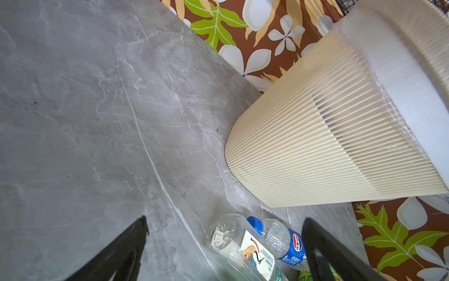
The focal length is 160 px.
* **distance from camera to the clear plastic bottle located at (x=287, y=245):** 271 mm.
